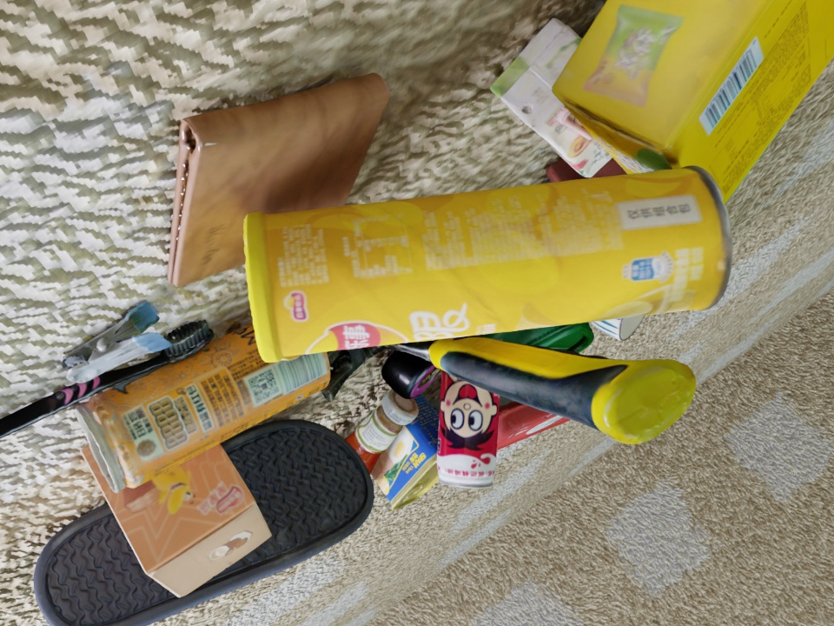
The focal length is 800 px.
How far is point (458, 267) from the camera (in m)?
0.34
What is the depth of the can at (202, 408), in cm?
48.0
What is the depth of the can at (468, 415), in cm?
72.0
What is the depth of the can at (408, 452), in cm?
80.1
